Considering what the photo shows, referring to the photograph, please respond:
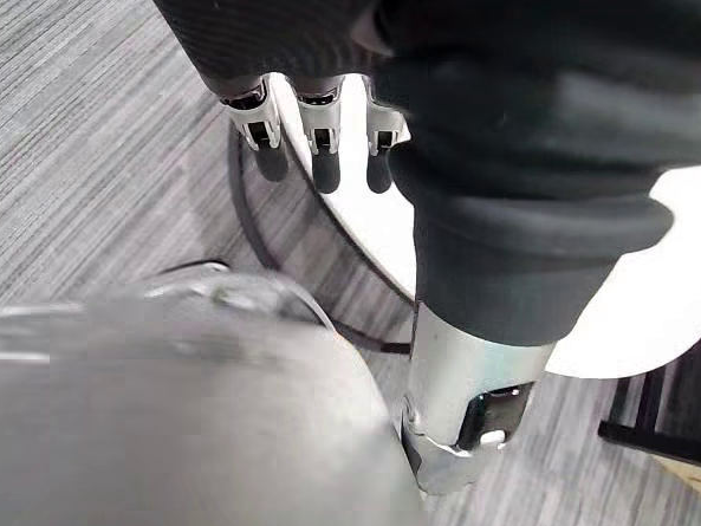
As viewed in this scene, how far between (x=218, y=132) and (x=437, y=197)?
2.168ft

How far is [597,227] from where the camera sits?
0.199 ft

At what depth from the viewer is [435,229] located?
0.238 ft

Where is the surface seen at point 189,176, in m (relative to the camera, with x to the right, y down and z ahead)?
(-0.267, -0.143, 0.611)

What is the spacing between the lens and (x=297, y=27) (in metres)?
0.07

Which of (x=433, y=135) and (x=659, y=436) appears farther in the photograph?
(x=659, y=436)

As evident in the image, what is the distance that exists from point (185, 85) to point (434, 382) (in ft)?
2.31

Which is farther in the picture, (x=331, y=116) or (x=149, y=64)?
(x=149, y=64)

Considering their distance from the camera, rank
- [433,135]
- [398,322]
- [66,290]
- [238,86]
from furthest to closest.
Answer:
[398,322]
[66,290]
[238,86]
[433,135]

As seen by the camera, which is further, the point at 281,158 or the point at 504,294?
the point at 281,158

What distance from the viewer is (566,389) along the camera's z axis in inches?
33.44

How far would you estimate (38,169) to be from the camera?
53.5cm

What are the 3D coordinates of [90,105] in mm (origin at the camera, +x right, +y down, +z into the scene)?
(-401, -242, 575)

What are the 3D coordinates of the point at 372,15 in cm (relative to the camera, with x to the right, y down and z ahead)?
(0.4, -4.2, 6.3)

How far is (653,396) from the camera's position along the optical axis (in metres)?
0.81

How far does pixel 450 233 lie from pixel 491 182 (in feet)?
0.04

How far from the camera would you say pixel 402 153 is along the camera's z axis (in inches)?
2.93

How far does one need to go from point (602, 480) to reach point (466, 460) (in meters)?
1.06

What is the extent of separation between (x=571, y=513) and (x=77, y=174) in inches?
47.08

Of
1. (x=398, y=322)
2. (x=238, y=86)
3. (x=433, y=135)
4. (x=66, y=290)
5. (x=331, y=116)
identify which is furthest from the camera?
(x=398, y=322)

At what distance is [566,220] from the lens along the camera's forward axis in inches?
2.38

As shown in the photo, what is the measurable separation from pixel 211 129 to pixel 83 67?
19.7 centimetres

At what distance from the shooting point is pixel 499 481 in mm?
744
